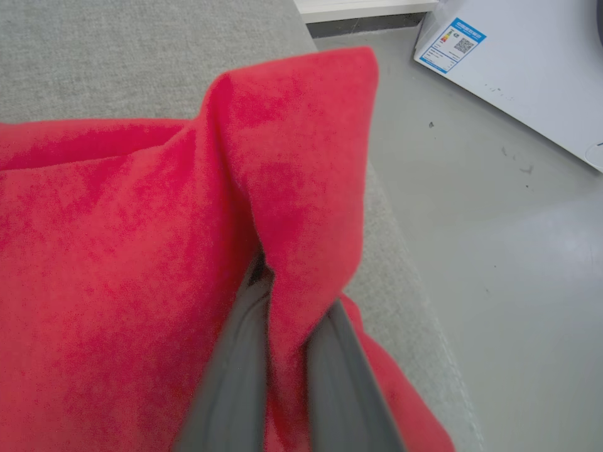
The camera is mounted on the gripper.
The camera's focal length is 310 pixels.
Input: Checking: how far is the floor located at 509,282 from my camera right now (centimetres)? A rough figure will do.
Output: 59 cm
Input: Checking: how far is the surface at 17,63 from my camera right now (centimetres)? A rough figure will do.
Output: 12 cm
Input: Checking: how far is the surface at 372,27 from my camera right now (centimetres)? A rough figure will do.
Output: 68 cm
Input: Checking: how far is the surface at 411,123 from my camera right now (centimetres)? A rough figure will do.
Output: 63 cm
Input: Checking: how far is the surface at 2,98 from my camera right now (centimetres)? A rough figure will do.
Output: 11 cm
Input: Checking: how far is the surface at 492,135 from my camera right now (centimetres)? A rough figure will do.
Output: 68 cm
